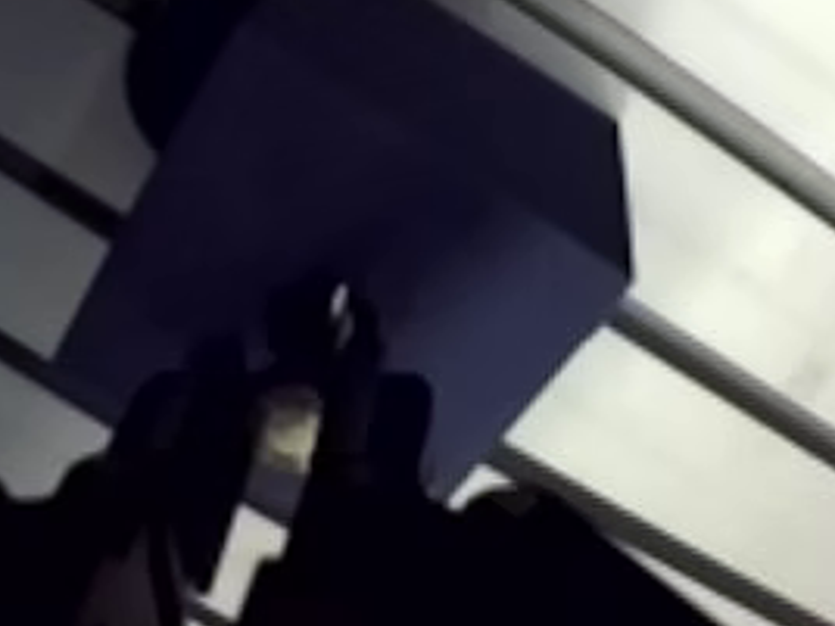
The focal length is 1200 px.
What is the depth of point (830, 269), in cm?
26.5
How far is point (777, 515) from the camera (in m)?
0.298
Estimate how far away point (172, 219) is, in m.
0.189
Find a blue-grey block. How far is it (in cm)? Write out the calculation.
Location: (391, 160)
Endpoints: (159, 165), (623, 288)
Size in the image = √((623 - 159)² + (288 - 165)²) = 480 px
Real size ≈ 7.6 cm
Distance from the camera = focal length × real size / size in the image = 1200 × 7.6 / 480 = 19.0 cm
